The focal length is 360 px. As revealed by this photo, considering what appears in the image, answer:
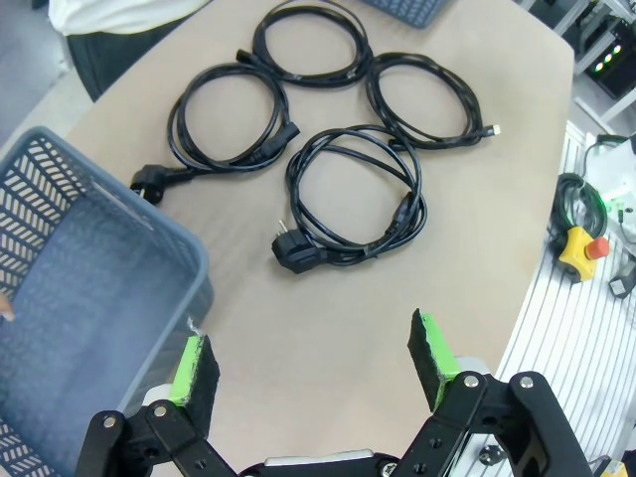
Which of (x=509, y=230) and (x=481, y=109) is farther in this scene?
(x=481, y=109)

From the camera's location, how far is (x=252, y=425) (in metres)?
0.316

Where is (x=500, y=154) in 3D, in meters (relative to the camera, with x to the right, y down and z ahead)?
(0.256, -0.126, 0.456)

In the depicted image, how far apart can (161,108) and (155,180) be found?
119 millimetres

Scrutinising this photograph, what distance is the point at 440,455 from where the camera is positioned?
0.227ft

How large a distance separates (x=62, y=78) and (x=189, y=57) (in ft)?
4.461

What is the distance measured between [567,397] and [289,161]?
0.645 metres

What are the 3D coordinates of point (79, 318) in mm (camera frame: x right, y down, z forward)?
(-251, 78, 315)

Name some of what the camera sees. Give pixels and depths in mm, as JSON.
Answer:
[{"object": "basket wall", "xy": [150, 249], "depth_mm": 347}]

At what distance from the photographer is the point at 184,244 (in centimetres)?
25.2

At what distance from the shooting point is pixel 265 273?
14.22 inches

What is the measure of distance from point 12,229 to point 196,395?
314mm

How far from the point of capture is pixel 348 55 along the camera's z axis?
463mm

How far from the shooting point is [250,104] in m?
0.415

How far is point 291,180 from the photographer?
385 mm

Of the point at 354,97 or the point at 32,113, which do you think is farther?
the point at 32,113

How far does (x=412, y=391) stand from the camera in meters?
0.348
